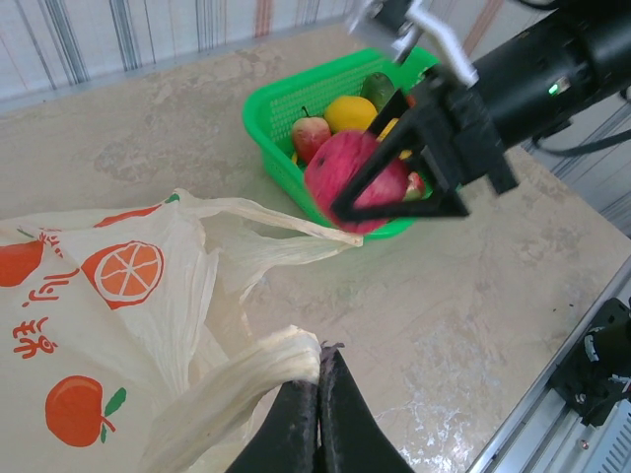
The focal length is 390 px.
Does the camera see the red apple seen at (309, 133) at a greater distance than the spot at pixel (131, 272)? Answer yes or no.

Yes

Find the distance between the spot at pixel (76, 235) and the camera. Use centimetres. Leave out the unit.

26.7

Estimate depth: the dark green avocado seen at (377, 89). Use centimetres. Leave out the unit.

60.7

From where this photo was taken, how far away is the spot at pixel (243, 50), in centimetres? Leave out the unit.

70.0

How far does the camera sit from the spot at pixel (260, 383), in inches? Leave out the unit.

3.6

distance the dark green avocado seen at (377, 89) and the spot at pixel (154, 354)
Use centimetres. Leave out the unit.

52.7

